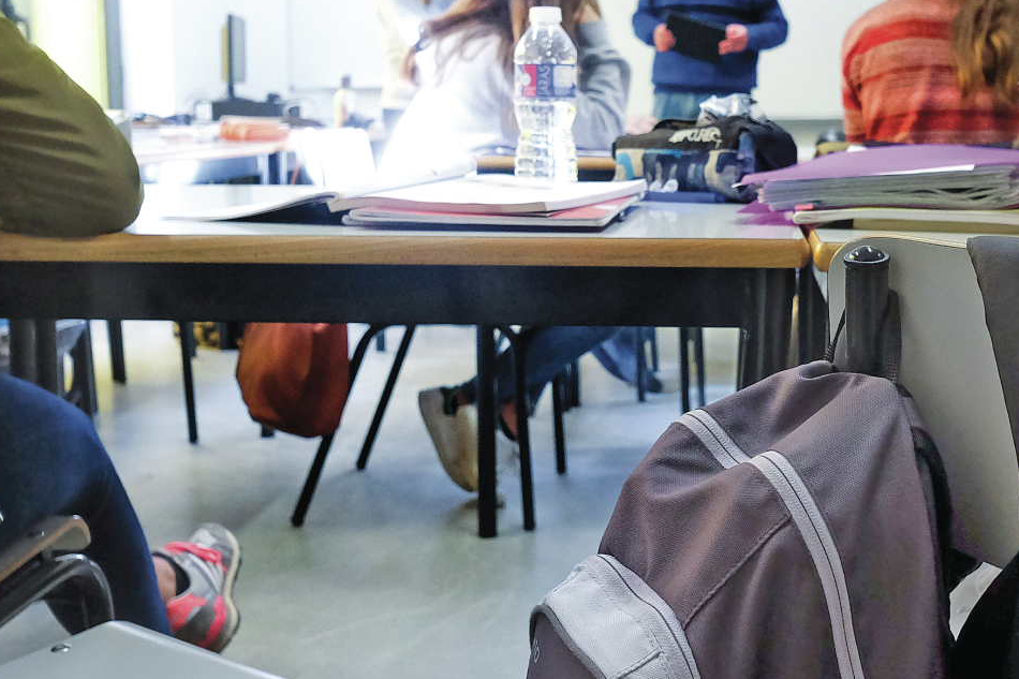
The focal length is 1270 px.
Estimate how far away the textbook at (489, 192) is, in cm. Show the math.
Opposite edges: (342, 196), (639, 194)
Physical size ~ 29.2 cm
Size in the image = sqrt((639 - 342)**2 + (196 - 194)**2) = 297 px
Distance = focal length * physical size / size in the image = 1270 * 29.2 / 297 = 124.9 cm
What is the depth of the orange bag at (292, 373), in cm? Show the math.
Opposite edges: (299, 323), (300, 436)
Physical size ~ 23.6 cm
Size in the image = sqrt((300 - 299)**2 + (436 - 323)**2) = 113 px
Distance = focal length * physical size / size in the image = 1270 * 23.6 / 113 = 265.2 cm
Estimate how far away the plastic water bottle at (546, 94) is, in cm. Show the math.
Opposite edges: (547, 6), (545, 179)
Physical size ~ 22.6 cm
Size in the image = sqrt((547 - 545)**2 + (179 - 6)**2) = 173 px
Distance = focal length * physical size / size in the image = 1270 * 22.6 / 173 = 165.9 cm
